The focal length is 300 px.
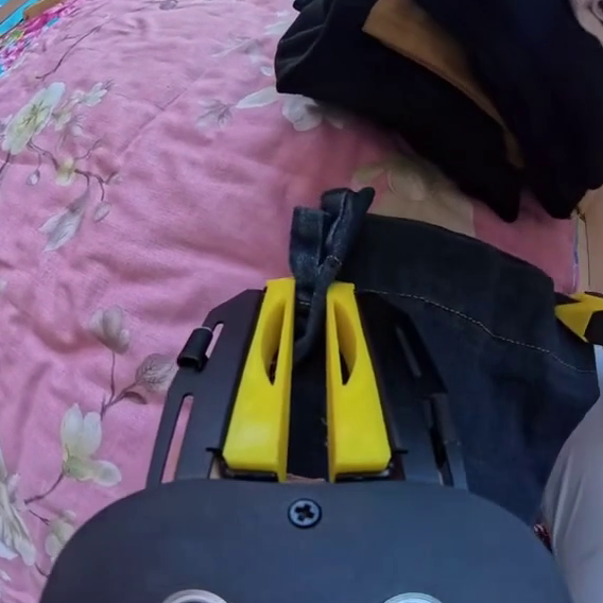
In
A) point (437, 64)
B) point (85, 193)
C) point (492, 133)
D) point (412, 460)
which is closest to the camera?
point (412, 460)

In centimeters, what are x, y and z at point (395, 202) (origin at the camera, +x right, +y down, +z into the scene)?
(7.2, -7.6, 21.3)

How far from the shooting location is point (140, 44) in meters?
0.25

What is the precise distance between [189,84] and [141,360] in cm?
25.8

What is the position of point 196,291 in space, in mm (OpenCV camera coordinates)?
(-69, -6, 190)

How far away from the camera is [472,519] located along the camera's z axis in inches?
1.73

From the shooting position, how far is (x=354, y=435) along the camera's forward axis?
6.8 centimetres

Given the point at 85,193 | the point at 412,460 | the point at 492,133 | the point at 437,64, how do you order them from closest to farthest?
the point at 412,460, the point at 437,64, the point at 492,133, the point at 85,193

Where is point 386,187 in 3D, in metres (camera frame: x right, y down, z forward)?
(0.067, -0.089, 0.216)

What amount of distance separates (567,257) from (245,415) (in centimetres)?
32.3

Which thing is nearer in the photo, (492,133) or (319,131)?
(492,133)

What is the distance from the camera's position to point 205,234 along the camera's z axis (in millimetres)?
199

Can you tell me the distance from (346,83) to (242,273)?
15.4 cm

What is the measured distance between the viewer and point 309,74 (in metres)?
0.17

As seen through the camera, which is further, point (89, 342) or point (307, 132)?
point (307, 132)

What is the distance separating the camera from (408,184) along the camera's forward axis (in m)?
0.22

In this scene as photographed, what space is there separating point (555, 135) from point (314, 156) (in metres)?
0.17

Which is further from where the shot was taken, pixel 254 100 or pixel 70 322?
pixel 254 100

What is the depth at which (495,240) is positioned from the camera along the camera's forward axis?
0.21 m

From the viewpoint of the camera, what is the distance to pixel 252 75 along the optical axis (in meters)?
0.24

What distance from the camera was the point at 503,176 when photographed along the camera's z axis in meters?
0.19

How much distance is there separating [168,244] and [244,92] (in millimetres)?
162

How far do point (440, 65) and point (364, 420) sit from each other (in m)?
0.19
